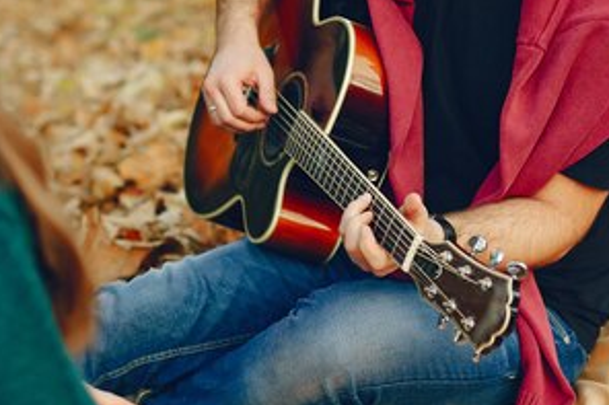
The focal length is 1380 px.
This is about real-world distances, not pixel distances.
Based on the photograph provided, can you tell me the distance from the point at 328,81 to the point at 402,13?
26cm

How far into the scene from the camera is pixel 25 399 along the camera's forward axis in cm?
167

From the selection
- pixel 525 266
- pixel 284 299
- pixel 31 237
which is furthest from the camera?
pixel 284 299

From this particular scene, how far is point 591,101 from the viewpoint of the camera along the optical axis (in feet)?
10.4

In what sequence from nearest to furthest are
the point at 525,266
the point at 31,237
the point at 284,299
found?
the point at 31,237 → the point at 525,266 → the point at 284,299

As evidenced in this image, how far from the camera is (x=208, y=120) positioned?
168 inches

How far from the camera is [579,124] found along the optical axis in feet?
10.4

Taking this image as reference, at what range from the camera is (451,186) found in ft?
11.5

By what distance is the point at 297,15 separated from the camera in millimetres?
3924

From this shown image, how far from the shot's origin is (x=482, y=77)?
136 inches

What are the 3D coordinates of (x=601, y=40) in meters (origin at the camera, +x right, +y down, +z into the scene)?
(0.69, -0.38, 3.18)

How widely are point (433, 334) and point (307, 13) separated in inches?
41.4

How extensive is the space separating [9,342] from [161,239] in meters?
3.21

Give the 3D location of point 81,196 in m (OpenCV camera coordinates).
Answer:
(-0.90, -0.02, 5.53)

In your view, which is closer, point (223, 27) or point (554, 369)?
point (554, 369)

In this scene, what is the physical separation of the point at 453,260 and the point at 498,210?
13.1 inches

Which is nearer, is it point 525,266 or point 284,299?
point 525,266

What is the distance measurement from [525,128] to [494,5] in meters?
0.41

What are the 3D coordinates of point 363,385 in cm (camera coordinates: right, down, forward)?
(14, 44, 336)

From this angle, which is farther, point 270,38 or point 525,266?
point 270,38

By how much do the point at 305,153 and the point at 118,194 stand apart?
2.05m

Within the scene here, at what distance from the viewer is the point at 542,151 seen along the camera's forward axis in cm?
322

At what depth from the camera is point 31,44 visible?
9.64 meters
